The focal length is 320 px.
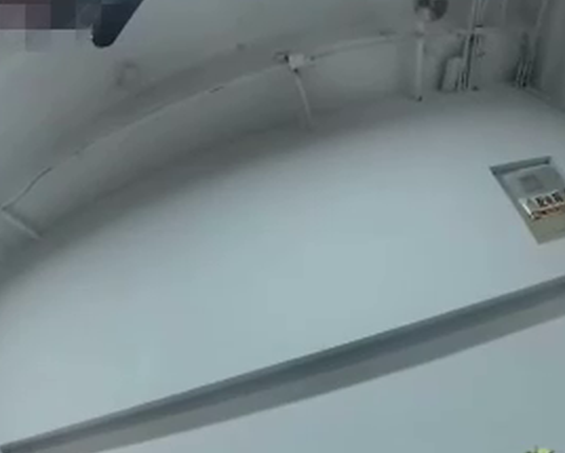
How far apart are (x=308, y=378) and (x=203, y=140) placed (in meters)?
1.661

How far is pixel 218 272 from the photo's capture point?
1.636 m

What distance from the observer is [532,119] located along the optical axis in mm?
1798

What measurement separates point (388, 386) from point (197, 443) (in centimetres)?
96.7

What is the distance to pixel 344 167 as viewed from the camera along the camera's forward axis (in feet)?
6.064

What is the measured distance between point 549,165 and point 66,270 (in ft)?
10.229

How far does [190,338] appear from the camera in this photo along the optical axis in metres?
1.462

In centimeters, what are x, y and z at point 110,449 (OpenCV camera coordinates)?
(-100.2, 111.1, 138.5)

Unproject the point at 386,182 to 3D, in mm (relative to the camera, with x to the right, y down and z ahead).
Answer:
(547, -255, 1706)

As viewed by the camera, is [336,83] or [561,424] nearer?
[561,424]

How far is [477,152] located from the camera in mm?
1702

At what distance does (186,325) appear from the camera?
4.953ft

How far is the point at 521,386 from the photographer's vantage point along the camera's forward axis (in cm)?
101.9

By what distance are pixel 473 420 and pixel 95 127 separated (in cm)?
270.1

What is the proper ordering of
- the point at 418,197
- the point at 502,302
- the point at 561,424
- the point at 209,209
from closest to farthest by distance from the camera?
the point at 561,424
the point at 502,302
the point at 418,197
the point at 209,209

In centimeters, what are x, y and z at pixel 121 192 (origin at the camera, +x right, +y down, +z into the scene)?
(-114.9, -28.1, 232.9)

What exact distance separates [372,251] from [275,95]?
1.215 metres

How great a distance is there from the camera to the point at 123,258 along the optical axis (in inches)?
75.96

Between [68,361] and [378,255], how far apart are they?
1819mm

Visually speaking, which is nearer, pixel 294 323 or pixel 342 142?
pixel 294 323

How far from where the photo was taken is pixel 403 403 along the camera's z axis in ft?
3.723

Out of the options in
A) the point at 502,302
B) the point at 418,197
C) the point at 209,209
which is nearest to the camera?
the point at 502,302

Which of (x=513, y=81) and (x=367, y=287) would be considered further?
(x=513, y=81)
